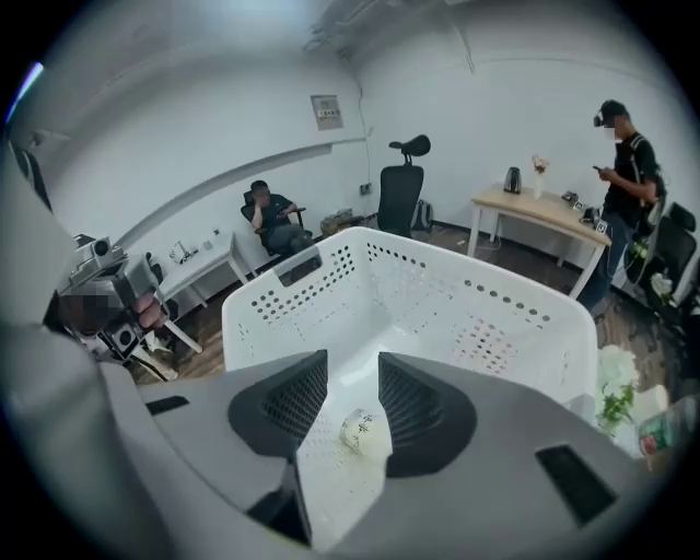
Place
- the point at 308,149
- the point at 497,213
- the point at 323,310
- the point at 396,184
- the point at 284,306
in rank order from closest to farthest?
the point at 284,306 < the point at 323,310 < the point at 396,184 < the point at 497,213 < the point at 308,149

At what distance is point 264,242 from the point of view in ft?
6.425

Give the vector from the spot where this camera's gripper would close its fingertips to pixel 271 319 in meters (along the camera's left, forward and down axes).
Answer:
(0.130, 0.151, 0.020)

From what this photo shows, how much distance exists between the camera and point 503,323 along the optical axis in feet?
0.512

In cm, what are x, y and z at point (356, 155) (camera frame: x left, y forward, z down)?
(-5.1, 254.4, -212.9)

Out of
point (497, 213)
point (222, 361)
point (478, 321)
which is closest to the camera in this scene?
point (478, 321)

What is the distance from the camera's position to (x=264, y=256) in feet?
7.938

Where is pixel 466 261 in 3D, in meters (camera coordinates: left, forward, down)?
(-0.131, 0.169, -0.017)

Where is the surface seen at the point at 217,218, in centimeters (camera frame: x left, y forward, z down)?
(185.3, 181.6, -79.5)

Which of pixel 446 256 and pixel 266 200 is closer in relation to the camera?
pixel 446 256

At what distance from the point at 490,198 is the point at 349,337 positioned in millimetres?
1385

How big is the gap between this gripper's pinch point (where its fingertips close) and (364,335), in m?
0.273

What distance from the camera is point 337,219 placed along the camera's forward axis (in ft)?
8.802

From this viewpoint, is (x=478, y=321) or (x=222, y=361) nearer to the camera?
(x=478, y=321)

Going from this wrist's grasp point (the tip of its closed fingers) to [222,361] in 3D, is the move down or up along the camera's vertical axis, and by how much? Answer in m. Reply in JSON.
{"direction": "down", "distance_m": 0.789}

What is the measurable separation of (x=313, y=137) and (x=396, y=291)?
9.172 feet

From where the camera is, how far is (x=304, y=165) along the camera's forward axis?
2.200 m

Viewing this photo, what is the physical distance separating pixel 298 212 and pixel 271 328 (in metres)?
2.087

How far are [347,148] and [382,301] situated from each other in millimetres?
3034

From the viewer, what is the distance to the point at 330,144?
2246 millimetres

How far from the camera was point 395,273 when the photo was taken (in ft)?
0.928

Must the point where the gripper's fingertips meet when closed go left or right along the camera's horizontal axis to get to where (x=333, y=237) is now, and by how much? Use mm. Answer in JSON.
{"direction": "left", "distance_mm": 28}

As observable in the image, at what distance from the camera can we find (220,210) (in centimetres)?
180.2

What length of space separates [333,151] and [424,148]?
204.0cm

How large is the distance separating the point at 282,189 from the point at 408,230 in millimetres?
2035

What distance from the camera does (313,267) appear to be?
0.920 ft

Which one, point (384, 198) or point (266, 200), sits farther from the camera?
point (266, 200)
